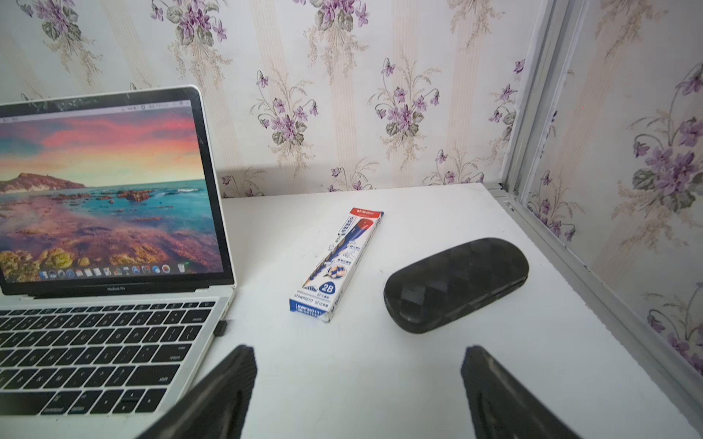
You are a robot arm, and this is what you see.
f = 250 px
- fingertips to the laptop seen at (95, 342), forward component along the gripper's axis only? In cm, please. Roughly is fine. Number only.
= 10
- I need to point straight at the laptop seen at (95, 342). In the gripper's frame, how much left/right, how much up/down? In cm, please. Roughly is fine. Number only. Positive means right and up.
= (-26, -12)
